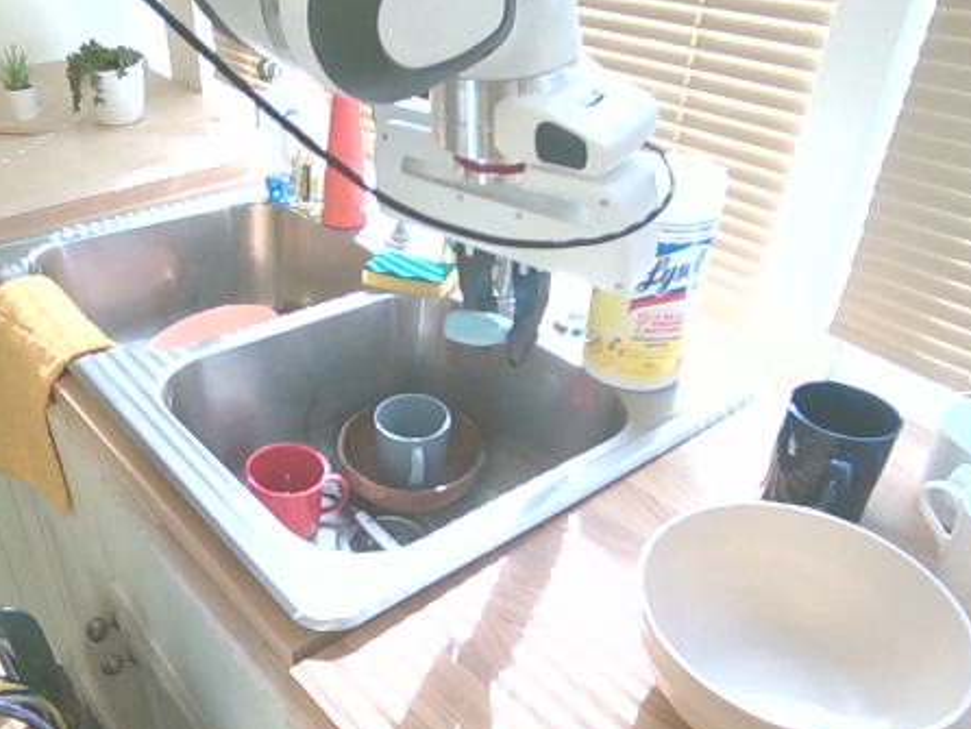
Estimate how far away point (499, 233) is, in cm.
54.2
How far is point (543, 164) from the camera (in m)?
0.47
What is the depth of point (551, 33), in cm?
44.1
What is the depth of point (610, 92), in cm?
46.1
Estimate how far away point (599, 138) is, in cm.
44.0
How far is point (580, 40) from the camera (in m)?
0.46
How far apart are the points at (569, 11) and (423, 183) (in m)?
0.15
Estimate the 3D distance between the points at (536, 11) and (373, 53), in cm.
10.5
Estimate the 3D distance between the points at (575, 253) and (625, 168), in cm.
6.2
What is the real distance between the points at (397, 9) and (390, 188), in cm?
21.0
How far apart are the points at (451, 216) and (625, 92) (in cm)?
13.6
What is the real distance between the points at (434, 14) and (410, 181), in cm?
18.5
